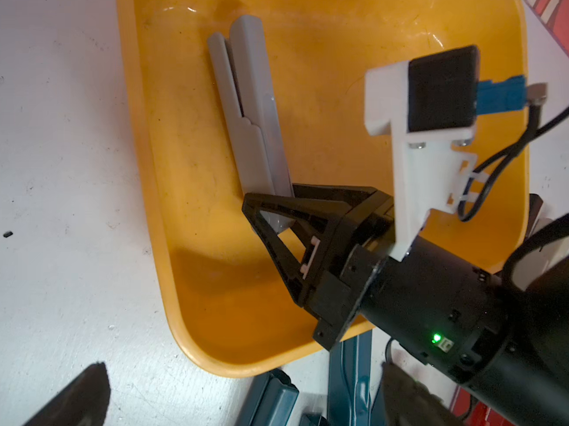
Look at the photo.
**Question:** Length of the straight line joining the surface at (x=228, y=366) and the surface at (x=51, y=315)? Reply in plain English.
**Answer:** Straight-line distance, the surface at (x=228, y=366) to the surface at (x=51, y=315): 12 cm.

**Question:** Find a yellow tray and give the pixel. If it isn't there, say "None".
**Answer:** (x=147, y=185)

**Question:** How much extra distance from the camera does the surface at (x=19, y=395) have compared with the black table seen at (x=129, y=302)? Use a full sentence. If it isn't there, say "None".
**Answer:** None

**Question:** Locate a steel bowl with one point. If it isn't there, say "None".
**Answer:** None

